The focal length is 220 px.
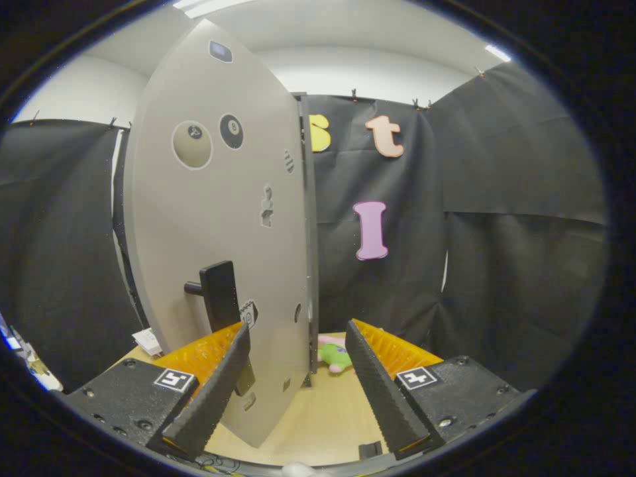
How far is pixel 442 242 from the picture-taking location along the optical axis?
994 millimetres

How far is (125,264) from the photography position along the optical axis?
0.909 metres

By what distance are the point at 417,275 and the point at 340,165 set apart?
0.719 meters

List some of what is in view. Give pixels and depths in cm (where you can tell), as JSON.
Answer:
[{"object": "grey shoe cabinet door", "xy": [212, 218]}, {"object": "small white box", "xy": [149, 342], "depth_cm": 55.6}, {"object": "dark handle", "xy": [217, 294]}]

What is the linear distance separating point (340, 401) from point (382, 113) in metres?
1.426

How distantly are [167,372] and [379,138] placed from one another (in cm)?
116.9

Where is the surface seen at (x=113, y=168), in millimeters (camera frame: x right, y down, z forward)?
(-1262, -545, 838)

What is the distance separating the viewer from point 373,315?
1.037 m

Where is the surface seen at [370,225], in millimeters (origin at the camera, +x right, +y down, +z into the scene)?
(245, -70, 998)

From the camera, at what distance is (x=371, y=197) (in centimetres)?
98.5

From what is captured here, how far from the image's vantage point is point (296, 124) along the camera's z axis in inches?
15.60

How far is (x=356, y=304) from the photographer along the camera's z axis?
102.8 centimetres

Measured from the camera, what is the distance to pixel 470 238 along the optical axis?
88.0 centimetres

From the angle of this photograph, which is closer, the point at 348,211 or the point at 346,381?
the point at 346,381

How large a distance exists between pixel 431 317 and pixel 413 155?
997 mm

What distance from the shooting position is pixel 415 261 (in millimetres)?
1006

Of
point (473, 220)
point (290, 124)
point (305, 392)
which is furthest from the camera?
point (473, 220)

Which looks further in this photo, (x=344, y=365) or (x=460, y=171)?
(x=460, y=171)
